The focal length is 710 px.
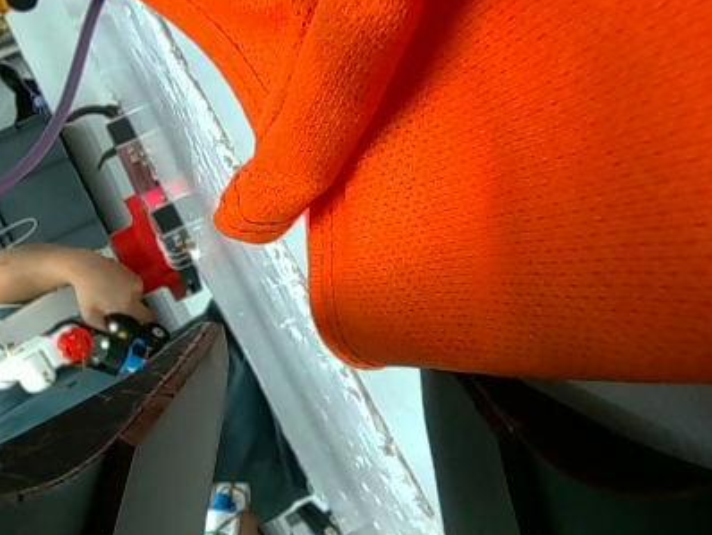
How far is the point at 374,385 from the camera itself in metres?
0.25

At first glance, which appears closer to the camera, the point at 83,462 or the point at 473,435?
the point at 83,462

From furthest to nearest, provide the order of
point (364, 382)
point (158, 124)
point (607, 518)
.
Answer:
1. point (158, 124)
2. point (364, 382)
3. point (607, 518)

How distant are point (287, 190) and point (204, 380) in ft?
0.12

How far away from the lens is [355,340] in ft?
0.41

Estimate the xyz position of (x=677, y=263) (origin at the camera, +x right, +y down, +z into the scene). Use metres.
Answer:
(0.031, 0.000, 0.069)

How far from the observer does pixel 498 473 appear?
0.272 feet

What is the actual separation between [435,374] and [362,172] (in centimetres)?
4.5

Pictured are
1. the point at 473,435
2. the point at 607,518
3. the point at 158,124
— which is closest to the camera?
the point at 607,518

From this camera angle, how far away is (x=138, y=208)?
1.07 meters

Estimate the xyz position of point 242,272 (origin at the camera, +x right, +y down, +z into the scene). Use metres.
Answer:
(-0.072, 0.003, 0.446)

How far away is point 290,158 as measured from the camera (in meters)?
0.11

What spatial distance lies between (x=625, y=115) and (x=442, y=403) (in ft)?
0.22

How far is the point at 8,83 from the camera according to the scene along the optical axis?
2.55 metres

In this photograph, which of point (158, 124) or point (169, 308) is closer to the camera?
point (158, 124)

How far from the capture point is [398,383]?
213mm

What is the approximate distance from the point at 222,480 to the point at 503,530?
105.5 centimetres

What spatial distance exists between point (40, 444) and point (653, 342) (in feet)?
0.23

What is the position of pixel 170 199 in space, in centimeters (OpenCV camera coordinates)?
(-20.6, -7.5, 77.3)

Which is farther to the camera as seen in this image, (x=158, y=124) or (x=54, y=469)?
(x=158, y=124)

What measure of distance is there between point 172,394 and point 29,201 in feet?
8.03

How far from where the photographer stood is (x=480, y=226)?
0.300 feet

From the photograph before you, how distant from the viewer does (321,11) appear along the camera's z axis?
8.4cm
